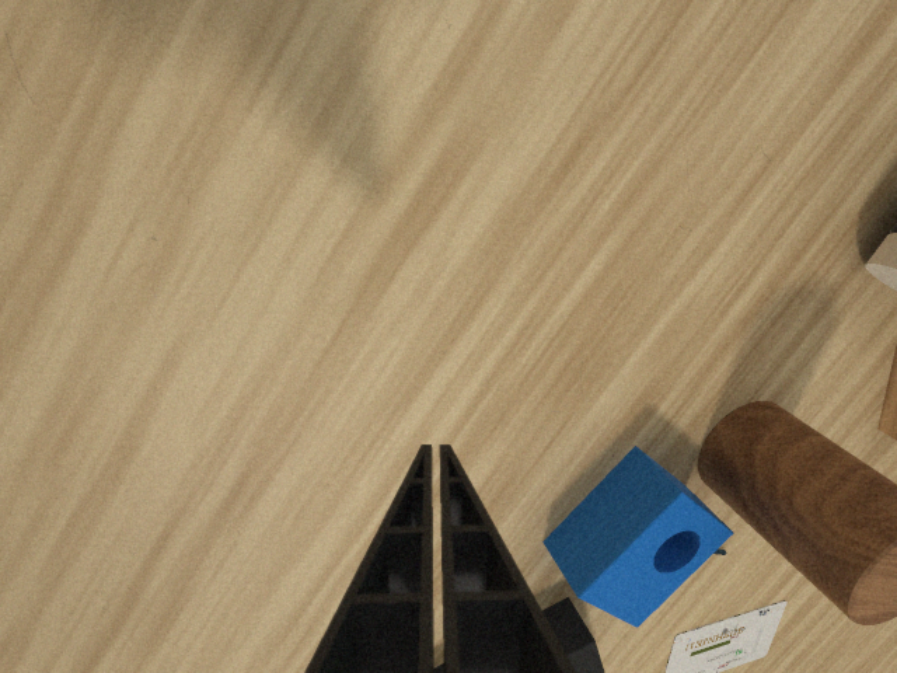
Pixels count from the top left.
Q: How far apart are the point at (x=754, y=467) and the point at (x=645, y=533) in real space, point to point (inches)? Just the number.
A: 2.3
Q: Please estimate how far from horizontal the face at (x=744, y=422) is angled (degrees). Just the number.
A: 90
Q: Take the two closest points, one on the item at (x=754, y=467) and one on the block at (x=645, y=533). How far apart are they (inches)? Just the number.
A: 0.3
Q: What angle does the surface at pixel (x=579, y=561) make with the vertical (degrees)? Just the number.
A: 0
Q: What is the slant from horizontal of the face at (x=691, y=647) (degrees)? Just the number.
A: 0
